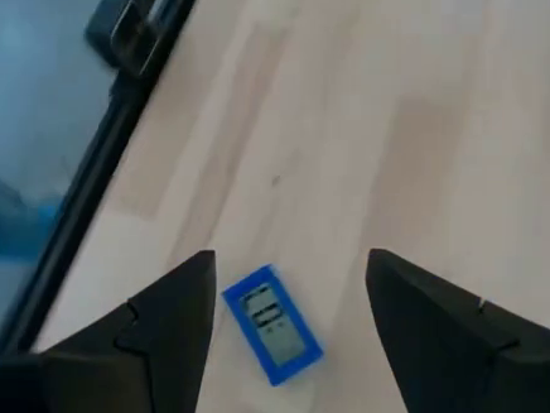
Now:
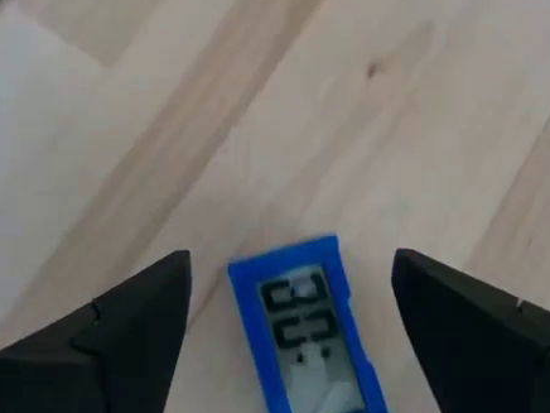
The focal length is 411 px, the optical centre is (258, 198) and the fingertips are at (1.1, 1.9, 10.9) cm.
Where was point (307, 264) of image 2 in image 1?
[262, 283]
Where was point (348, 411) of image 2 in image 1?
[299, 352]
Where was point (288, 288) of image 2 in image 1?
[255, 297]
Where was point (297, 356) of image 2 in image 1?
[268, 329]
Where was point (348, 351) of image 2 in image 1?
[291, 321]
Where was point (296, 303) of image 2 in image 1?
[260, 303]
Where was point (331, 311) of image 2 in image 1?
[278, 303]
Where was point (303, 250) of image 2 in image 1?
[258, 275]
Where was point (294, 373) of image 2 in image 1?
[268, 339]
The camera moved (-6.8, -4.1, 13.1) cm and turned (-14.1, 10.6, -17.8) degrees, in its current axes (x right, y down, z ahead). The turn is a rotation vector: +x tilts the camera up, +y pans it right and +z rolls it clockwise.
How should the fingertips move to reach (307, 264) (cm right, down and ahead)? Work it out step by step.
Match in image 1: (262, 283)
Lens distortion: small
Without the rotation = (262, 283) rotated by (14.1, -10.6, 17.8) degrees = (176, 168)
Shift in x = 176 - 307 = -131 px
Pixels from centre = 176 - 258 = -82 px
Depth = (focal length * move right - pixels from centre * move ahead) / shift = (411 * (-6.8) - (-82) * 13.1) / (-131) = (-2794.8 - (-1074.2)) / (-131) = -1720.6 / (-131) = 13.1 cm
Right of the camera = (x - centre x) * depth / focal length = (307 - 258) * 13.1 / 411 = 1.6 cm
Down from the camera = (y - centre y) * depth / focal length = (264 - 198) * 13.1 / 411 = 2.1 cm
Offset = (right, down, depth) - fingertips = (1.6, 2.1, 13.1) - (1.1, 1.9, 10.9) = (0.5, 0.2, 2.2) cm
Between the fingers? no
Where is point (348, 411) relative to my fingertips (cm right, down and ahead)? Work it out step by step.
Match in image 1: (299, 352)
Lens distortion: small
Without the rotation = (299, 352) rotated by (14.1, -10.6, 17.8) degrees = (192, 240)
Shift in y = 240 - 411 = -171 px
Pixels from centre = 240 - 198 = 42 px
Depth = (focal length * move down - pixels from centre * move ahead) / shift = (411 * (-4.1) - 42 * 13.1) / (-171) = (-1685.1 - 550.2) / (-171) = -2235.3 / (-171) = 13.1 cm
Right of the camera = (x - centre x) * depth / focal length = (348 - 258) * 13.1 / 411 = 2.9 cm
Down from the camera = (y - centre y) * depth / focal length = (411 - 198) * 13.1 / 411 = 6.8 cm
Offset = (right, down, depth) - fingertips = (2.9, 6.8, 13.1) - (1.1, 1.9, 10.9) = (1.8, 4.9, 2.2) cm
Between the fingers? no
